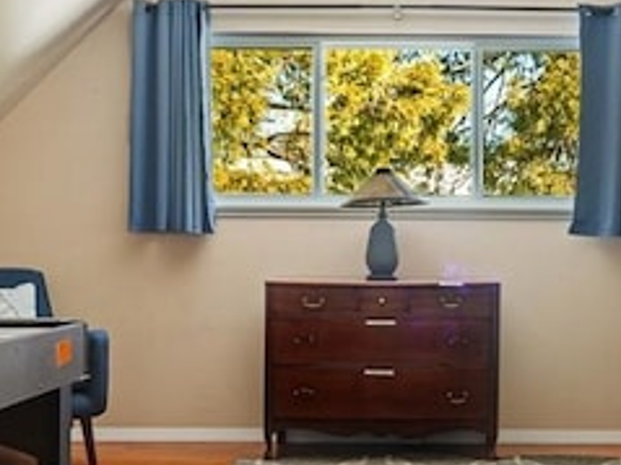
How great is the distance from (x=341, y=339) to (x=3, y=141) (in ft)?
6.30

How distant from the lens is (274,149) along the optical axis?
608 centimetres

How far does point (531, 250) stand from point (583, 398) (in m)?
0.74

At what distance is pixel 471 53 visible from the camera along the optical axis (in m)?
5.92

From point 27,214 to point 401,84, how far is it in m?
1.87

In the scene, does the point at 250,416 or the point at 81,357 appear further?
the point at 250,416

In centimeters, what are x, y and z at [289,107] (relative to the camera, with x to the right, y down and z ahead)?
(-10, -61, 608)

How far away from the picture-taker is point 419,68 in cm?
597

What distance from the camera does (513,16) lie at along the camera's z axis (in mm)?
5808

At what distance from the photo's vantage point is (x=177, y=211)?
5.76 meters

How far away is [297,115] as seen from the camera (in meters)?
6.07

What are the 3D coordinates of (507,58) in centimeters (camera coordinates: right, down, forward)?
(96, -85, 592)

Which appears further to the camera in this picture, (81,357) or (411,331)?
(411,331)

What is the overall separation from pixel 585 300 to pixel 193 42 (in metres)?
2.19

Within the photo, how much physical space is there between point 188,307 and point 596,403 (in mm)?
1976

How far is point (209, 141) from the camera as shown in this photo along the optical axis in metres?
5.84

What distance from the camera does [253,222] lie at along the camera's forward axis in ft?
19.5

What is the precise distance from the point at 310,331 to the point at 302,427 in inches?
16.4

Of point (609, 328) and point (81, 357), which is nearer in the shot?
point (81, 357)

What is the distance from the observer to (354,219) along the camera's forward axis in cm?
591

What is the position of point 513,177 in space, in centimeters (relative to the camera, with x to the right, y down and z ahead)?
(98, -26, 593)
